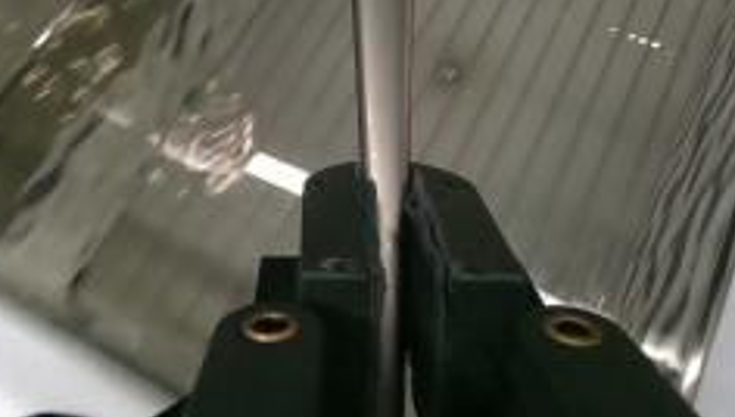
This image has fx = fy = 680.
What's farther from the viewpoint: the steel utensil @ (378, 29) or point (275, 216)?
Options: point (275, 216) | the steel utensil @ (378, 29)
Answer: point (275, 216)
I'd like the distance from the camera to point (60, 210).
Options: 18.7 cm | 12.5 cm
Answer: 18.7 cm
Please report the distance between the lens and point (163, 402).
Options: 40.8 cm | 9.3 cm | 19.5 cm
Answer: 19.5 cm
